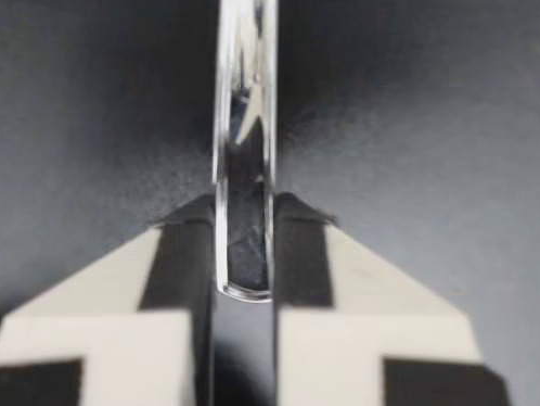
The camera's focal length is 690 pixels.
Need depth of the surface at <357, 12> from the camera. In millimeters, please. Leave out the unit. 165
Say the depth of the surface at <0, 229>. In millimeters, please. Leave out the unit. 180
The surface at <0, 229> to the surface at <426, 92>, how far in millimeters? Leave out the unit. 115
